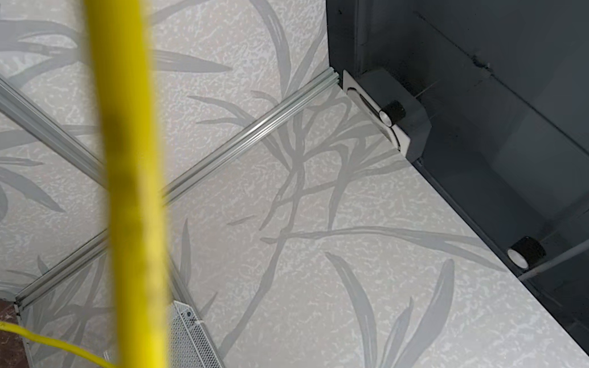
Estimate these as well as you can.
* **real distance pixel 193,89 to pixel 214,70:** 0.053 meters
* **more remote of pixel 265,149 and pixel 214,70:** pixel 265,149
* **range pixel 265,149 to pixel 457,269:** 0.475 meters
* **pixel 537,330–pixel 340,99 distance:** 0.581 meters
* **depth order pixel 193,89 vs pixel 340,99 - farther:** pixel 340,99
* **pixel 537,330 distance to camera:** 0.764 meters
* **distance from camera to pixel 457,269:** 0.813 meters
